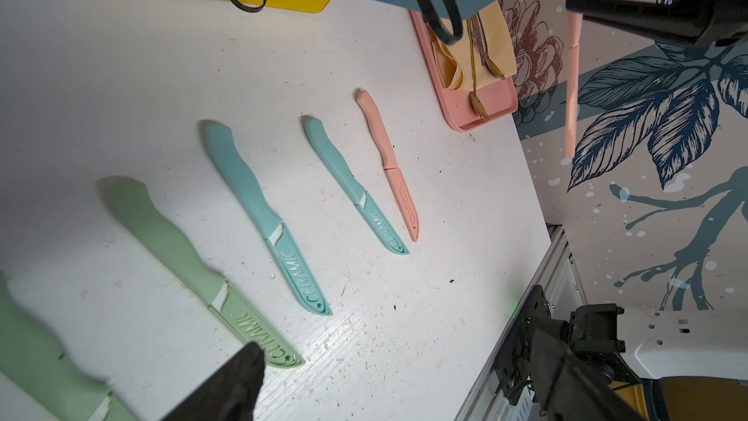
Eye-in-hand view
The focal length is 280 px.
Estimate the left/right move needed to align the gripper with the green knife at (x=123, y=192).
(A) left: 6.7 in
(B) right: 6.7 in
A
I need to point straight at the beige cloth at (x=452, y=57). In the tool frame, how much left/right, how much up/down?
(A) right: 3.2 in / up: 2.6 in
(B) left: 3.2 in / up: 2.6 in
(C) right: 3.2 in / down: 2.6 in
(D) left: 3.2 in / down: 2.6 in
A
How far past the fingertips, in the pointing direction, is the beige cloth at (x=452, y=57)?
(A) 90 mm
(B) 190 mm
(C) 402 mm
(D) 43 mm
C
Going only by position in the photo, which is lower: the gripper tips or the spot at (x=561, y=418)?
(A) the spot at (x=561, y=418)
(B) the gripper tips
A
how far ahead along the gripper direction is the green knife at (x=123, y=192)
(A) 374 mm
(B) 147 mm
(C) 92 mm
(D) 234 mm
C
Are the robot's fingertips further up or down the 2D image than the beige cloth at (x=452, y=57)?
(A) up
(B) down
B
